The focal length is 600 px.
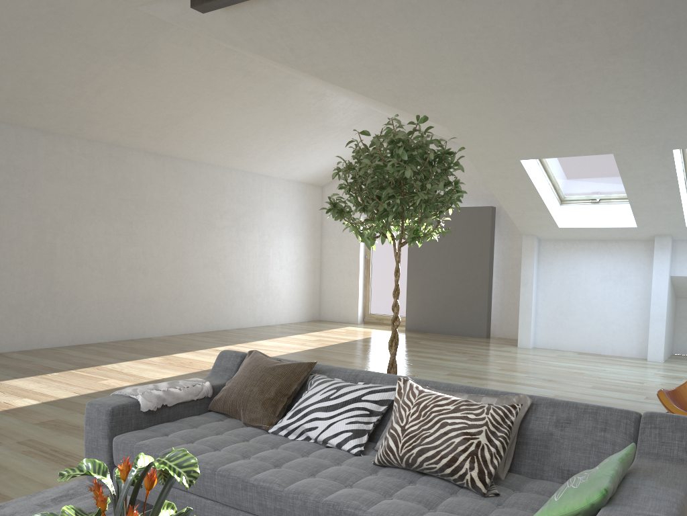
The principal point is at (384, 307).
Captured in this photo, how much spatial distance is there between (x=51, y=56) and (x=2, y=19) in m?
0.68

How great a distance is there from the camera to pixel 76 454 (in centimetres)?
366

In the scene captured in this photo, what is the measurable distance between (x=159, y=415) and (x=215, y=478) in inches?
29.8

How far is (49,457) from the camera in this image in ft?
11.8

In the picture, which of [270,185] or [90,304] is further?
[270,185]

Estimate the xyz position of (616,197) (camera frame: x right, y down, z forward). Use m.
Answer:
(3.14, -1.48, 8.07)

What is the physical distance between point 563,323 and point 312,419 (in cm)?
696

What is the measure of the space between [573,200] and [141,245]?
6318 mm

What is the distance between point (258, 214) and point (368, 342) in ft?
11.3

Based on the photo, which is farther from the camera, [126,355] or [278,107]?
[278,107]

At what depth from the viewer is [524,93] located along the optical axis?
5.83m

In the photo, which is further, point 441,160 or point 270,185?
point 270,185

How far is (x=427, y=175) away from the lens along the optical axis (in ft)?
10.1

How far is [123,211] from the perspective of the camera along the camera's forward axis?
8.53 metres

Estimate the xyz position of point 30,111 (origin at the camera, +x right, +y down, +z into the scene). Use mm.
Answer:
(-4209, -2321, 7077)

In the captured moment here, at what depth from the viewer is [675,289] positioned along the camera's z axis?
856cm

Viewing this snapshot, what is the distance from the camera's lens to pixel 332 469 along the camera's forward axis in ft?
7.69

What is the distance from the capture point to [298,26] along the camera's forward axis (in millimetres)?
5638

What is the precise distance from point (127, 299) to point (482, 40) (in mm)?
6164

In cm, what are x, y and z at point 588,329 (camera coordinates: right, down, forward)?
(299, 32, 876)

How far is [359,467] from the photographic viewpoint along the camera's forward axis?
2393 millimetres

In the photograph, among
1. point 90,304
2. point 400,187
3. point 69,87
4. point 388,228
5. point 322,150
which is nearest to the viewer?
point 400,187

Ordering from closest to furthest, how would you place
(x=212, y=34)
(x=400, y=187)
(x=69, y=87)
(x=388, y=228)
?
(x=400, y=187)
(x=388, y=228)
(x=212, y=34)
(x=69, y=87)
